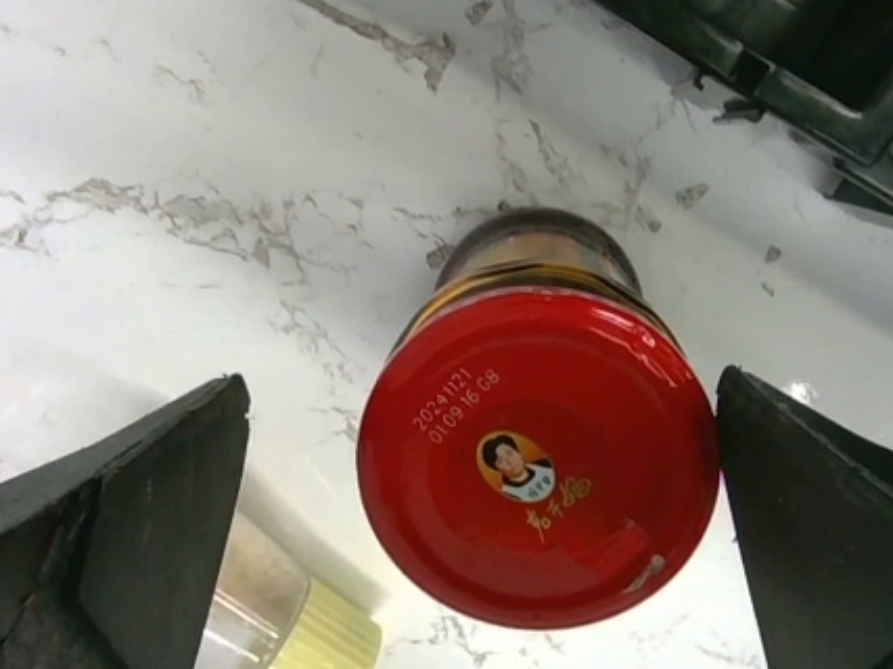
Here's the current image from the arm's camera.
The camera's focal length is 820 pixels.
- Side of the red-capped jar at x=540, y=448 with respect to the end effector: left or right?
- Right
